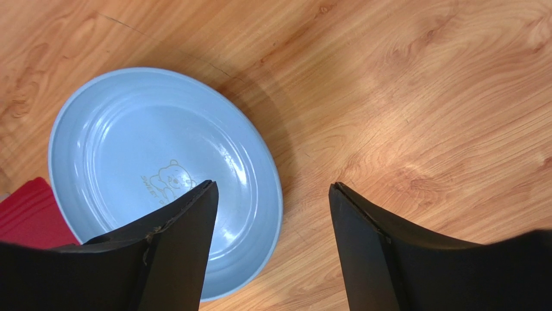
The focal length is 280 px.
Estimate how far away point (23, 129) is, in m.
0.260
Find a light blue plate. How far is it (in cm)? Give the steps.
Location: (152, 135)
Edge pixels: (55, 121), (279, 229)
Size in pixels = √((279 - 55)² + (229 - 121)²) = 249 px
True size ≈ 19.0 cm
Distance = focal length × true size / size in pixels = 280 × 19.0 / 249 = 21.4 cm
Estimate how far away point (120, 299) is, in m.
0.062
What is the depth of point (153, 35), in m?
0.212
